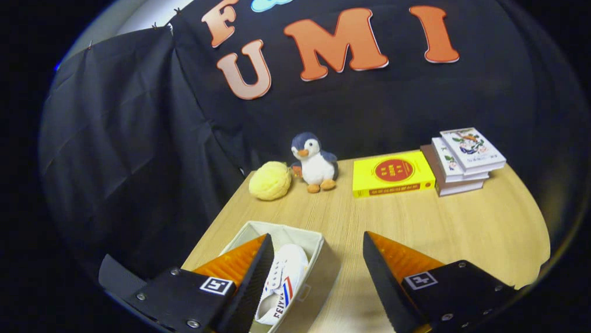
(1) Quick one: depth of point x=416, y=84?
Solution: Estimated at 22.7 inches.
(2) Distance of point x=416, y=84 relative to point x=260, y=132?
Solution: Roughly 33.8 inches.
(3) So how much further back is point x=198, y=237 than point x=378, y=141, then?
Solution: About 10.9 inches.
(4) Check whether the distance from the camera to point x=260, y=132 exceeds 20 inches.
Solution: Yes
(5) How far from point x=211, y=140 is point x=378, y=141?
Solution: approx 38.5 inches
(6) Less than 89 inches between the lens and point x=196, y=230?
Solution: Yes
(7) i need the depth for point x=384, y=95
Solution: Its depth is about 26.4 inches.
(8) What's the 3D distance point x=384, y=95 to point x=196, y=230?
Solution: I get 54.4 inches.
